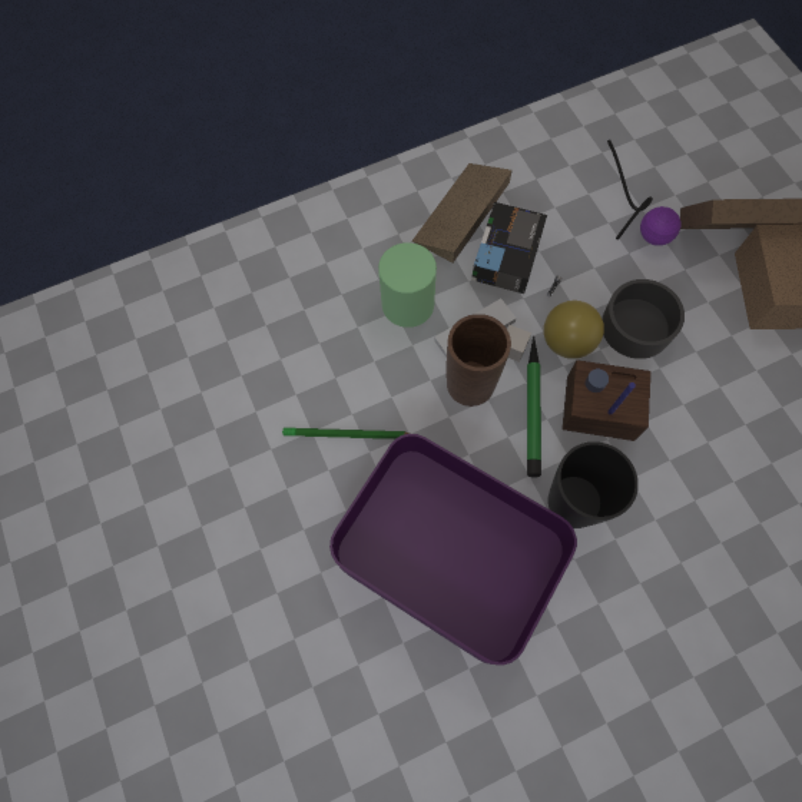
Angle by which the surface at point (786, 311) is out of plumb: 2°
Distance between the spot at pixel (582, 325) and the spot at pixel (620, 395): 0.087 m
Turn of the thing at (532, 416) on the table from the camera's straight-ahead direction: 7°
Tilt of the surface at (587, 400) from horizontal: 1°
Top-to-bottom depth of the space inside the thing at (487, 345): 0.088 m
